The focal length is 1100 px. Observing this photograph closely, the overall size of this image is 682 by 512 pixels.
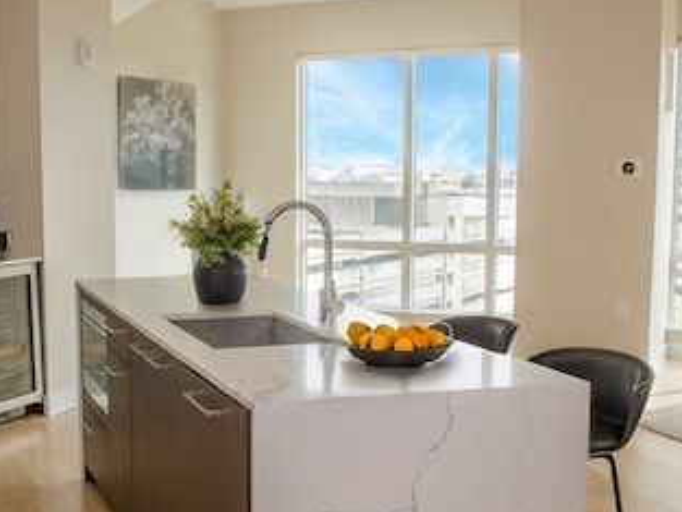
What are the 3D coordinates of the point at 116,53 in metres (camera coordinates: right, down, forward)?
(-1.45, -1.31, 7.10)

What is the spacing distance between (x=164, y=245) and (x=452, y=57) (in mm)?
2443

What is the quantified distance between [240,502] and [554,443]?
73 centimetres

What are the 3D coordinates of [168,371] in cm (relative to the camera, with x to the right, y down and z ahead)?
(-48, 32, 302)

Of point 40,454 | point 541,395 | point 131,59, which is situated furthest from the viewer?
point 131,59

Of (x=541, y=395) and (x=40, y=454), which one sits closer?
(x=541, y=395)

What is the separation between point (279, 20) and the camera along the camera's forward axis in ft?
26.8

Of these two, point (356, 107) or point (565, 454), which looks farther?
point (356, 107)

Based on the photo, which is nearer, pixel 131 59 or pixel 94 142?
pixel 94 142

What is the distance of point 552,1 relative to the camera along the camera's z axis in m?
6.84

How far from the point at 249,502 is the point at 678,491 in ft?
9.67

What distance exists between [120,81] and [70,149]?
133 centimetres

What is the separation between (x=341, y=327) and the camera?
3.30m

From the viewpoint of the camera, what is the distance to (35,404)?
5.87 meters

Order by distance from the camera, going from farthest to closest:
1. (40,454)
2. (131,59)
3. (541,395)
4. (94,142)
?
(131,59), (94,142), (40,454), (541,395)

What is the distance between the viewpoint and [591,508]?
4.42m

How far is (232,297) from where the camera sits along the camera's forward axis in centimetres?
388

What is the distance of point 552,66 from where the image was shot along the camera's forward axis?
6.87 meters

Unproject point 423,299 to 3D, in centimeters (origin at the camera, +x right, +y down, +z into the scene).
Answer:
(61, 33, 829)

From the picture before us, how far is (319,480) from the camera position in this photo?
2345 millimetres

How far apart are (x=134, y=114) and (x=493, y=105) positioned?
255 centimetres

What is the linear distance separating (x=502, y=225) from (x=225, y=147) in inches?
83.8

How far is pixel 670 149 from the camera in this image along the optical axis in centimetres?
736
